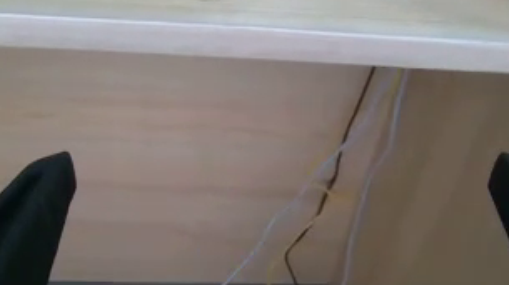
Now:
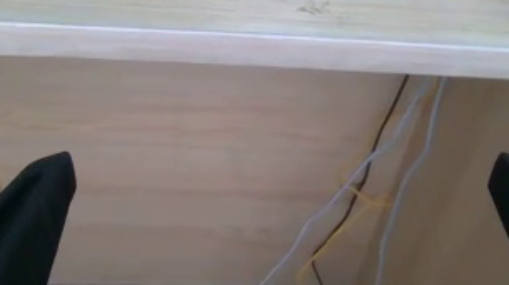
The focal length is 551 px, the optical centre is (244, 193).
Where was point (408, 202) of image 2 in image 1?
[375, 199]
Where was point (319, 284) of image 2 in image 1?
[293, 281]
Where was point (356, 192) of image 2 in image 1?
[325, 190]
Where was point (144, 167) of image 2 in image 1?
[113, 162]
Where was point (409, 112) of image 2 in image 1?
[375, 105]
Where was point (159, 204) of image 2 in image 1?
[129, 199]
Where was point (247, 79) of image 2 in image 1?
[212, 74]
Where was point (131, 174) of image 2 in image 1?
[100, 169]
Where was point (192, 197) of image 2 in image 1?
[162, 193]
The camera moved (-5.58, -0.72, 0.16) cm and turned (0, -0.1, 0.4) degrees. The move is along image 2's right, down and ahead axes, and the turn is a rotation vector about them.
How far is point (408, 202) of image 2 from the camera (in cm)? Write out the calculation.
Match in image 1: (375, 199)
Lens distortion: small
Without the rotation = (375, 199) rotated by (0, 0.1, -0.4) degrees = (376, 198)
Parallax in x = 376 - 408 = -32 px
Pixels from centre = 376 - 244 = 132 px
Depth = (focal length * move right - pixels from centre * move ahead) / parallax = (551 * (-5.58) - 132 * 0.16) / (-32) = (-3074.58 - 21.12) / (-32) = -3095.7 / (-32) = 96.7 cm
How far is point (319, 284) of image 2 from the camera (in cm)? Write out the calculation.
Match in image 1: (293, 281)
Lens distortion: small
Without the rotation = (293, 281) rotated by (0, 0.1, -0.4) degrees = (295, 281)
Parallax in x = 295 - 319 = -24 px
Pixels from centre = 295 - 244 = 51 px
Depth = (focal length * move right - pixels from centre * move ahead) / parallax = (551 * (-5.58) - 51 * 0.16) / (-24) = (-3074.58 - 8.16) / (-24) = -3082.74 / (-24) = 128.4 cm
